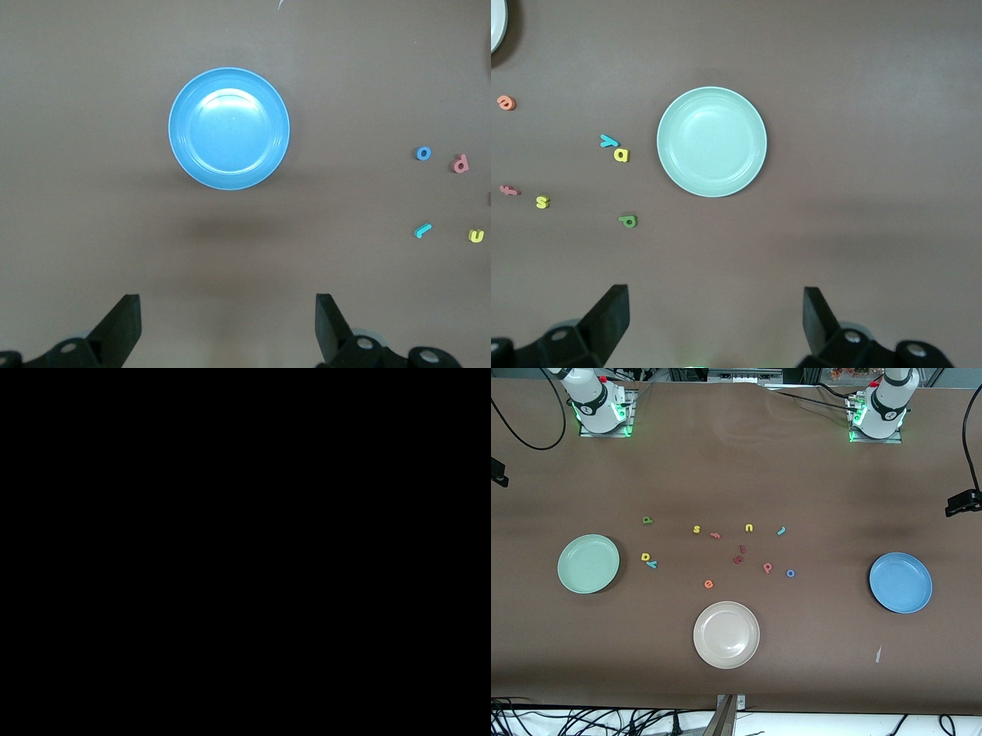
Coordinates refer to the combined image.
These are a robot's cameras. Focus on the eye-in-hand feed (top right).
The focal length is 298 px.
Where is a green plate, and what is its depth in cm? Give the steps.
Pixel: (711, 141)
Endpoints: (711, 86), (711, 197)
Apparent size = 197 − 86 = 111 px
Actual size ≈ 20.1 cm
Depth = focal length × actual size ÷ apparent size = 298 × 20.1 ÷ 111 = 54.0 cm
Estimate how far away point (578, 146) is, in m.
0.57
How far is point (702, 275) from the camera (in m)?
0.62
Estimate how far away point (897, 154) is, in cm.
56.0
